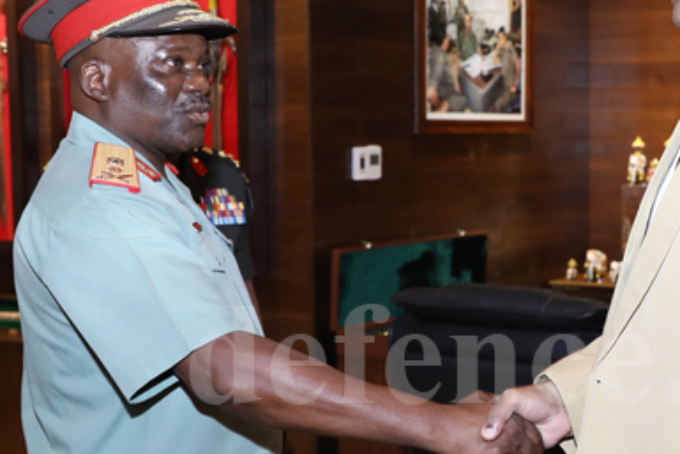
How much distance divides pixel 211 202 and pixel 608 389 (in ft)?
8.68

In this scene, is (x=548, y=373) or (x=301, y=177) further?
(x=301, y=177)

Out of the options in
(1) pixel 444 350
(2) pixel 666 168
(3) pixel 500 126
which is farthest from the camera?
(3) pixel 500 126

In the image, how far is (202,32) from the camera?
6.43ft

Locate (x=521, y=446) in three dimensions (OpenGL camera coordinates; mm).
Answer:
(268, -324, -1781)

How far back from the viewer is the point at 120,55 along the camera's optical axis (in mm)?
1896

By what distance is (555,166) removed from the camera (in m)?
6.30

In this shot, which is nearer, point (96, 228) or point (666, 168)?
point (666, 168)

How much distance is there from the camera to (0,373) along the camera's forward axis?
4.95 m

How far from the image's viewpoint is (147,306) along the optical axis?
1.66 m

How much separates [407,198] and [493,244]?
0.78m

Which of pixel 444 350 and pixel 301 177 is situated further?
pixel 301 177

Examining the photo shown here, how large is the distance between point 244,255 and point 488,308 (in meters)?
1.80

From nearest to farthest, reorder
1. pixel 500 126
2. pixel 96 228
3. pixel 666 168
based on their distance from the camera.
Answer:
pixel 666 168 < pixel 96 228 < pixel 500 126

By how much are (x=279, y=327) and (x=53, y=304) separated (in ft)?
9.40

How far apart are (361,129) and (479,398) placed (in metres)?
2.90

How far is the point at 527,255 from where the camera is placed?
6.05m

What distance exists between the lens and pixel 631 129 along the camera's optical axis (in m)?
6.46

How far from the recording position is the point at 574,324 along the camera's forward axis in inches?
91.9

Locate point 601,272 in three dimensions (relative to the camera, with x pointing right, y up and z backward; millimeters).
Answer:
(1310, -229, -6036)

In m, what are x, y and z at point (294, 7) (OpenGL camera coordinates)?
(-0.16, 0.79, -4.53)

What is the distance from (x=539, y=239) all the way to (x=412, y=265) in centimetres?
131

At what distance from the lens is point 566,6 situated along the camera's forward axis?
636 centimetres
